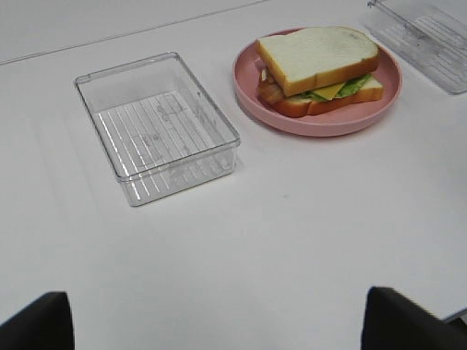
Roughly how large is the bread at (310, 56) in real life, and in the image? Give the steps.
True span ≈ 13.4 cm
Opposite edges: (268, 68), (370, 40)
Span in pixels = √((370 - 268)² + (68 - 40)²) = 106 px
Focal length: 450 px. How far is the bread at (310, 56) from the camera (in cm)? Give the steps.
Depth = focal length · true span / span in pixels = 450 · 13.4 / 106 = 56.9 cm
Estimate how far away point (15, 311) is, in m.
0.401
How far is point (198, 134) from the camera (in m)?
0.548
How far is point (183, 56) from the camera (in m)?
0.661
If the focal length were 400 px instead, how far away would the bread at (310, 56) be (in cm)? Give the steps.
Depth = focal length · true span / span in pixels = 400 · 13.4 / 106 = 50.6 cm
